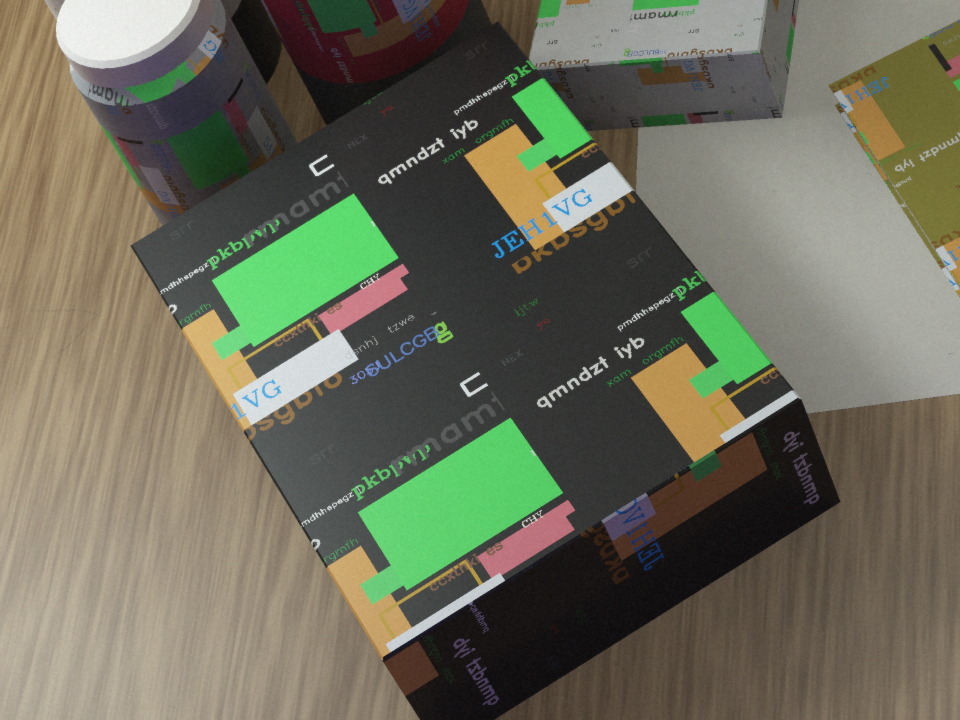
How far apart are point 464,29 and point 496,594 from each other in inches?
10.80

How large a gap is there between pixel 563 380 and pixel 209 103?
196 mm

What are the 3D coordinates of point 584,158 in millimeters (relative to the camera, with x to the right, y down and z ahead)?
(36, -70, 1059)

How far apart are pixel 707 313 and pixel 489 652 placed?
13.3 centimetres

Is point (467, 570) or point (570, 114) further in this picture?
point (570, 114)

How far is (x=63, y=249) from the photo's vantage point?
1.198m

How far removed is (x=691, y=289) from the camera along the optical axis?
101.0 cm

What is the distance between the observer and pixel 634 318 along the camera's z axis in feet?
3.314

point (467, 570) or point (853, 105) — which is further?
point (853, 105)

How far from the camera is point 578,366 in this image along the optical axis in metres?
1.005

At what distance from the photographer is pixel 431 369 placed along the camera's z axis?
102.4cm

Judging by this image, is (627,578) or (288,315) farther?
(288,315)

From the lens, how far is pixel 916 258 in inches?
42.05

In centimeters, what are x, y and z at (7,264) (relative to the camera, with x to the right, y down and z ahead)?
(-18.7, -3.8, 120.3)

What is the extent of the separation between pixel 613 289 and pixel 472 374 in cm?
5.5

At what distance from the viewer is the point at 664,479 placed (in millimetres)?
968

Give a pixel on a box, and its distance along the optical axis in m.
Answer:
[486, 380], 1.014 m

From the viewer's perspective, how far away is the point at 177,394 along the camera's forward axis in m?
1.135
